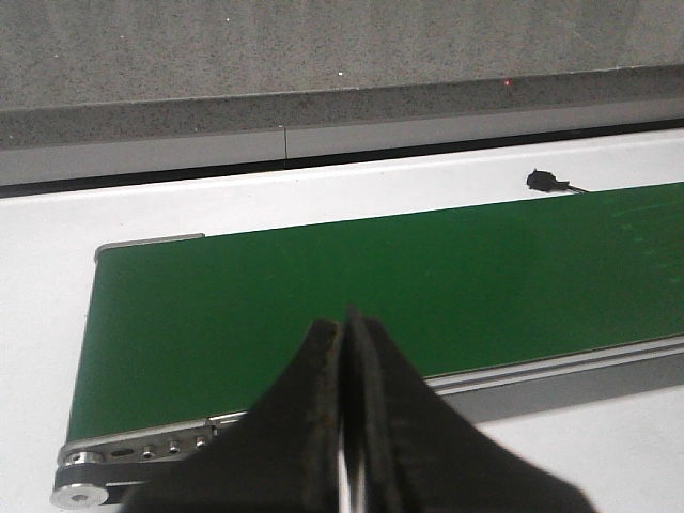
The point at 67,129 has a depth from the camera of 49.9 centimeters.
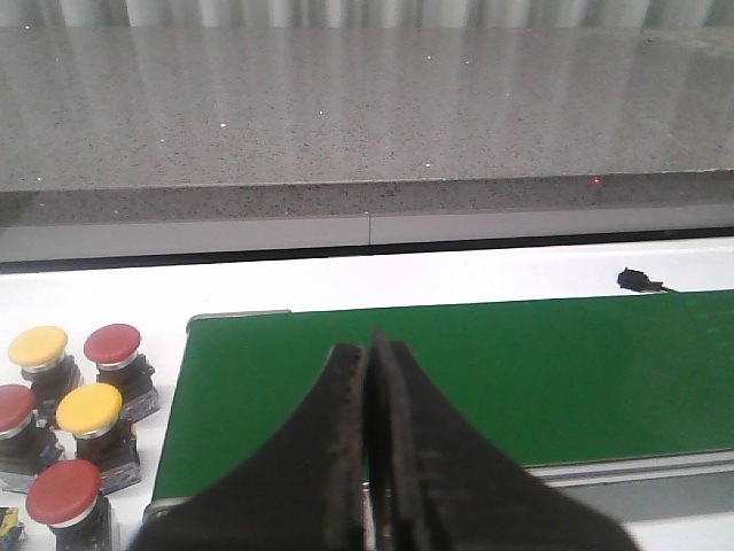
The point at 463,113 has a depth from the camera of 72.2 centimeters.
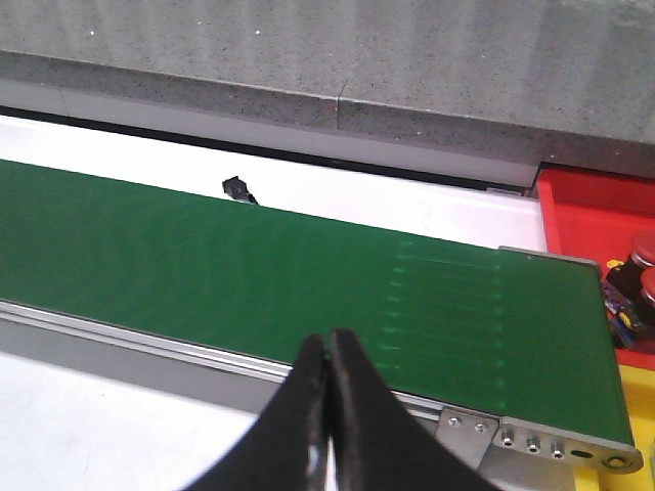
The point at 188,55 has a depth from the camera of 60.4 centimeters.
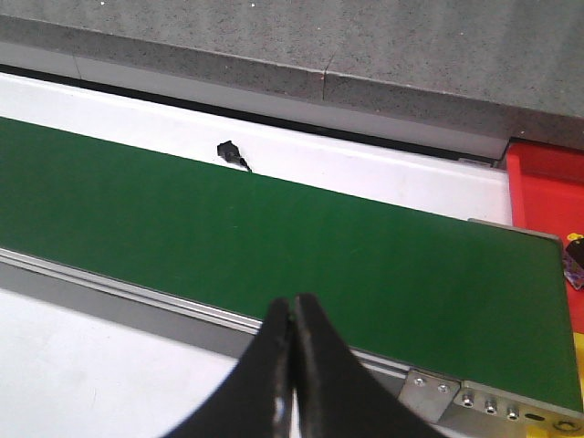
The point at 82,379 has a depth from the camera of 35.9 centimeters.
